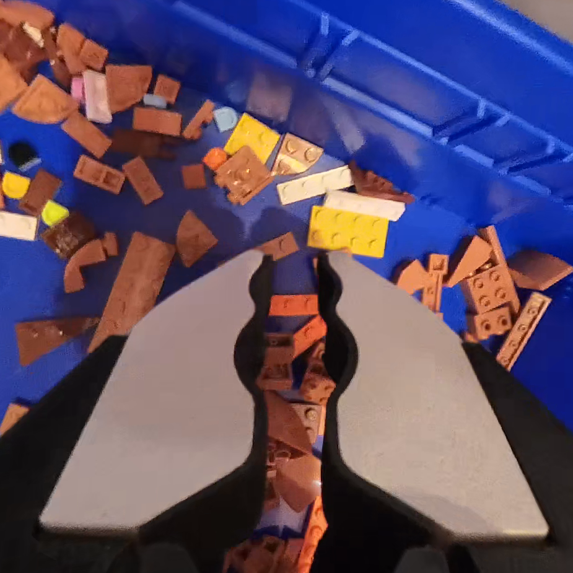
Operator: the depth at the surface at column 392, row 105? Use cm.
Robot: 15.3 centimeters
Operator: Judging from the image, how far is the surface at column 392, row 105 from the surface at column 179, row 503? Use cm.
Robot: 13.0 centimeters
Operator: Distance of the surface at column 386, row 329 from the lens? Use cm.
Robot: 9.8 centimeters
